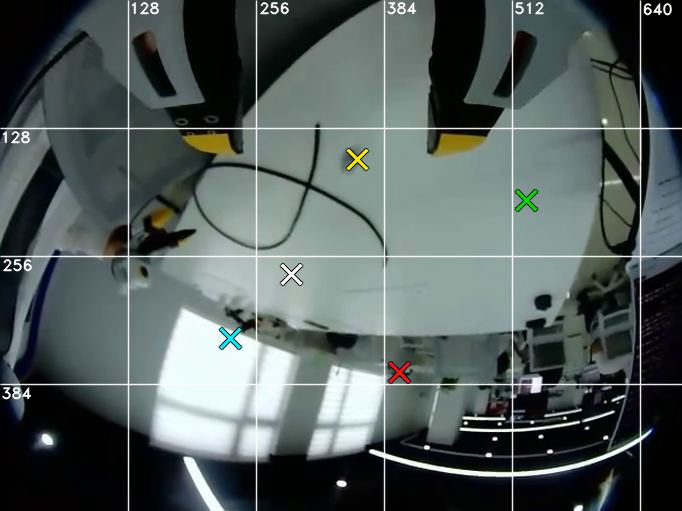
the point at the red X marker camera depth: 298.4 cm
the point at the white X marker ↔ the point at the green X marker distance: 69.0 cm
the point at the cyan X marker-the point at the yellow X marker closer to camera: the point at the yellow X marker
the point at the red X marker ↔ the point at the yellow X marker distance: 337.3 cm
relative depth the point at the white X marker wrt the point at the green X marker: 49.2 cm
